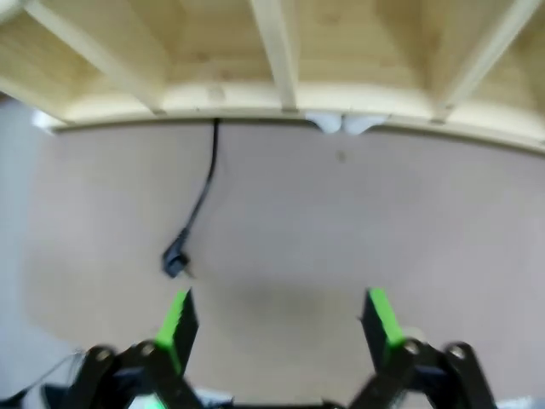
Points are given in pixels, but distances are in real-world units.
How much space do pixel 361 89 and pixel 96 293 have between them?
0.499 meters

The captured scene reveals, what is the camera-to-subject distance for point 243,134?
1.433ft

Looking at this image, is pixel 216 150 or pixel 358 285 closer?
pixel 358 285

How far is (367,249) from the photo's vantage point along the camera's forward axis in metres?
0.391

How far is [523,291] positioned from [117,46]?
628mm

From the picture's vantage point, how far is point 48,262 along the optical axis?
464 mm

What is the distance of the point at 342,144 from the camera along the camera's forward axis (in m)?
0.414

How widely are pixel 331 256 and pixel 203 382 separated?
26.0 centimetres

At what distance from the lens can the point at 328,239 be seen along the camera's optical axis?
15.75 inches

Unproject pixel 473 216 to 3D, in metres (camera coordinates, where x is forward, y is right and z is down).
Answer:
(0.373, 0.282, 0.008)

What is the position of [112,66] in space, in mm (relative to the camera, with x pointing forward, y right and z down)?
(277, -173, -156)

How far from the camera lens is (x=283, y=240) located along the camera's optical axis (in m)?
0.409

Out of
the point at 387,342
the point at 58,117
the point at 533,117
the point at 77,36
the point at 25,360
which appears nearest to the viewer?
the point at 387,342

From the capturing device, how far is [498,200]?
369 millimetres

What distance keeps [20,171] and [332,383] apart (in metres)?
0.721

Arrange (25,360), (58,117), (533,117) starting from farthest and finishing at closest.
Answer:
(25,360) → (58,117) → (533,117)

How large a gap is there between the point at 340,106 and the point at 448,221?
0.214 metres

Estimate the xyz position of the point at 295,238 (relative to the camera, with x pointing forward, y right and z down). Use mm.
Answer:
(407, 29, 36)

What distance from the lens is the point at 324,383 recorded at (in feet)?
1.224

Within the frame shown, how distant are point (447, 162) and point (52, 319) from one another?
71.8cm

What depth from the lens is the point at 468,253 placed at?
1.207ft

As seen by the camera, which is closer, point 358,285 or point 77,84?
point 358,285

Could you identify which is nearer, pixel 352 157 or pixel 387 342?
pixel 387 342
